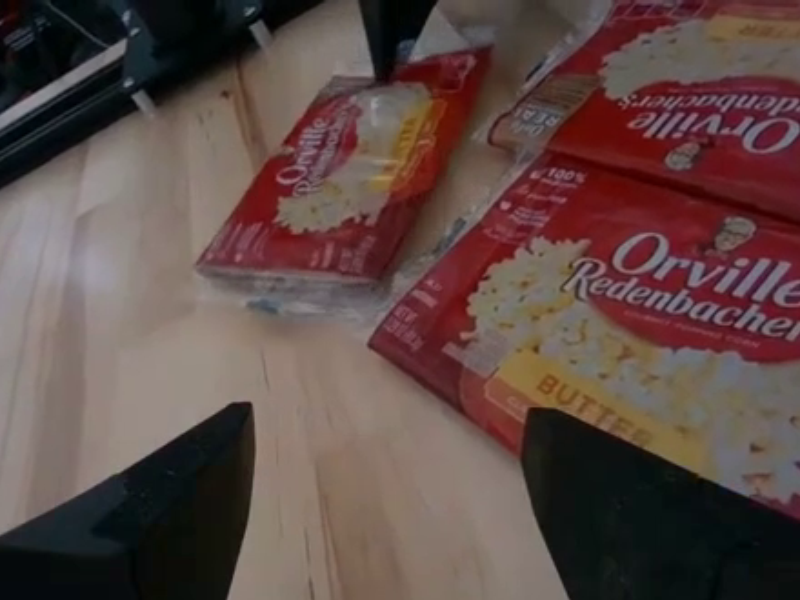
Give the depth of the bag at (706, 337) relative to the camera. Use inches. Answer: ~6 inches
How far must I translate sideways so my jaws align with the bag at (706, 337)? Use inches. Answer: 4 inches to the right
